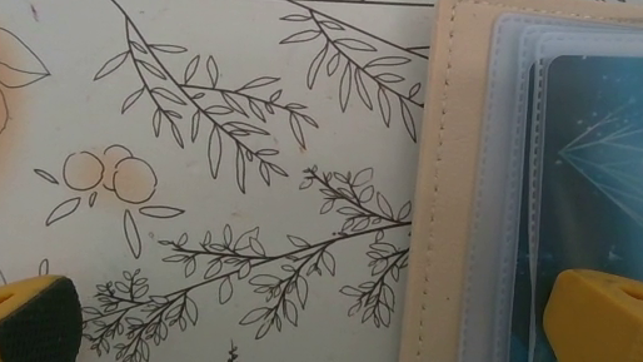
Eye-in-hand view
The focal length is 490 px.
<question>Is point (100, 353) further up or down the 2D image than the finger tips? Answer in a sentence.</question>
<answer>In the 2D image, point (100, 353) appears further down.</answer>
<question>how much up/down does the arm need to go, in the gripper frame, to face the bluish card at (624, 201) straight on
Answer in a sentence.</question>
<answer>Offset is 2.2 centimeters up.</answer>
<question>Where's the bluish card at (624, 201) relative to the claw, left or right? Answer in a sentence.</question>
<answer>The answer is right.</answer>
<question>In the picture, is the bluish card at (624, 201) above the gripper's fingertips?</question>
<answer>Yes.</answer>
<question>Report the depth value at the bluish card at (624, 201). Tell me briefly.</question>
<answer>Roughly 8.5 centimeters from the viewpoint.</answer>
